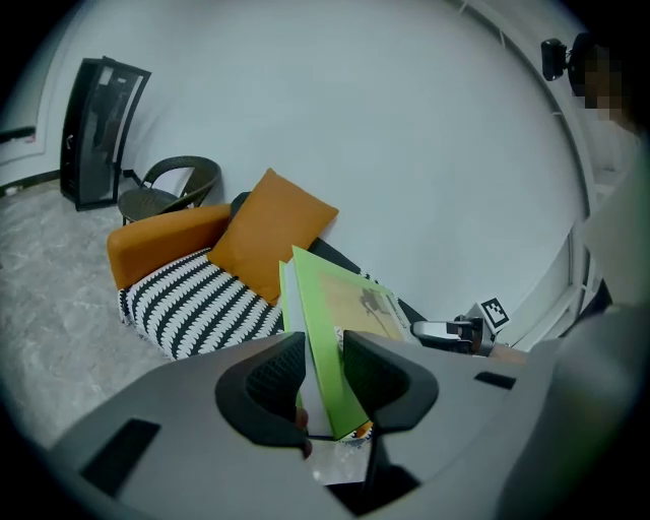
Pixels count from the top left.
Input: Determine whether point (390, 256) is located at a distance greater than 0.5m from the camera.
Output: yes
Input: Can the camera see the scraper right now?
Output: no
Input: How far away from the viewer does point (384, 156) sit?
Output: Roughly 0.634m.
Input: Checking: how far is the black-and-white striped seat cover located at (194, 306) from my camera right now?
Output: Roughly 0.424m from the viewpoint.
